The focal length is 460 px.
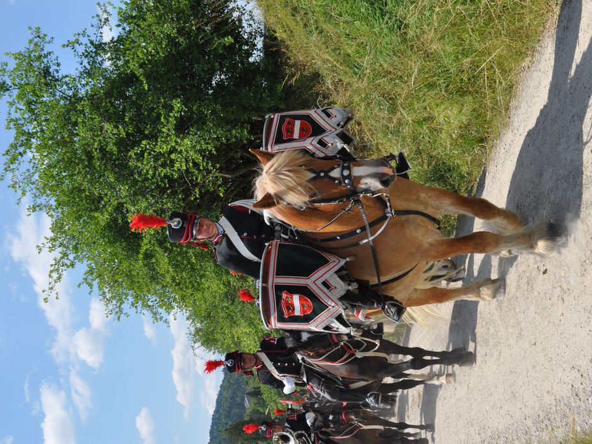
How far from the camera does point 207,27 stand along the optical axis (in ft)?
27.6

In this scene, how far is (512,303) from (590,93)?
2.08 m

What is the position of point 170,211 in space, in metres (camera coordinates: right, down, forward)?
(-2.34, -0.19, 8.55)

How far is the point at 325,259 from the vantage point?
4.02 m

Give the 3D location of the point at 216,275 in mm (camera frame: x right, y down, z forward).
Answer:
(-1763, 1191, 10177)

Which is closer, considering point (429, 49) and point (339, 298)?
point (339, 298)

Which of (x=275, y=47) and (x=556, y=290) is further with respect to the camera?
(x=275, y=47)

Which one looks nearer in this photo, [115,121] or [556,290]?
[556,290]

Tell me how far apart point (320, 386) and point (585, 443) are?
10.9 ft

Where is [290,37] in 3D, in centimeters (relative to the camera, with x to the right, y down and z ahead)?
(-10, -343, 859)

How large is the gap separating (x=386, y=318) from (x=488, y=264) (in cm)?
150

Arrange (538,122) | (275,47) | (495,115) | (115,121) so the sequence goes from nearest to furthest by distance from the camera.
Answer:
1. (538,122)
2. (495,115)
3. (115,121)
4. (275,47)

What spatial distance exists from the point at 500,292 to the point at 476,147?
7.71 ft

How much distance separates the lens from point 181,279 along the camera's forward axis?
32.4 feet

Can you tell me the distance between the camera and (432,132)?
6.86 m

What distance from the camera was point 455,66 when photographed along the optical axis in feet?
19.1

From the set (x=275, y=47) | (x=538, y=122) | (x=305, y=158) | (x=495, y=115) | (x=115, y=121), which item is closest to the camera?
(x=305, y=158)

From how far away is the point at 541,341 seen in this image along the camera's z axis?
395cm

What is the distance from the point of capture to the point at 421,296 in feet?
16.7

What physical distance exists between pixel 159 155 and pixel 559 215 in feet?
20.6

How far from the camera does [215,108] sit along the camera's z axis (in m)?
8.24

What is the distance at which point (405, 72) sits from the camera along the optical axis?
658cm

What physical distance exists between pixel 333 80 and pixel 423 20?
2630mm
